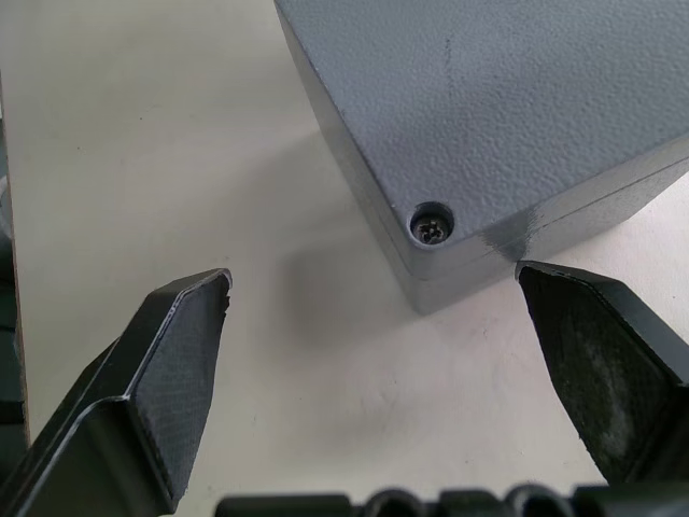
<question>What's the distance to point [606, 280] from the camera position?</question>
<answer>about 7.8 centimeters</answer>
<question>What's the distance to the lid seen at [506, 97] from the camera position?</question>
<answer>about 7.3 centimeters</answer>
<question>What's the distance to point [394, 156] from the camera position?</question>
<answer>about 7.2 centimeters</answer>
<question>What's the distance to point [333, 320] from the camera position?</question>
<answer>about 11.8 centimeters</answer>
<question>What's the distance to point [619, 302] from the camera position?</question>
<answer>about 7.1 centimeters</answer>
